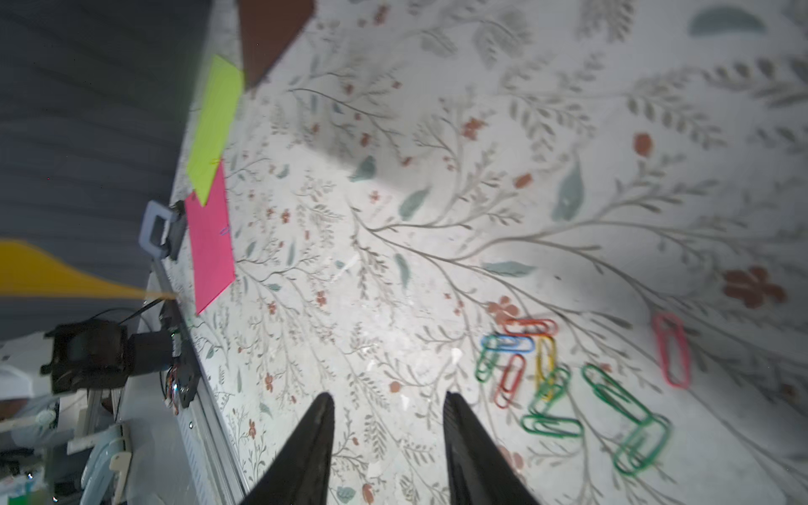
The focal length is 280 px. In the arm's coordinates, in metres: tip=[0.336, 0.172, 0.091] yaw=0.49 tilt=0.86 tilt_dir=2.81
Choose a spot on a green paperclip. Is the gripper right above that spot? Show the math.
Green paperclip: pixel (489, 356)
Spot straight below the gripper: (483, 360)
Offset right in the picture ≈ 0.003 m
Offset up in the picture ≈ 0.002 m
Picture right, in the arm's axes = (cos(yaw), sin(yaw)) = (cos(0.49), sin(0.49)) = (0.882, 0.471)
Picture up, in the arm's axes = (-sin(yaw), cos(yaw)) = (-0.471, 0.882)
Move = offset right × picture right + offset up × picture up = 0.003 × (0.882, 0.471) + 0.002 × (-0.471, 0.882) = (0.002, 0.003) m
Target = tip + move = (0.336, 0.172) + (0.002, 0.003) = (0.338, 0.175) m
Distance to move = √(0.002² + 0.003²) = 0.004 m
Lined up (within 0.02 m)? 0.004 < 0.02, so yes
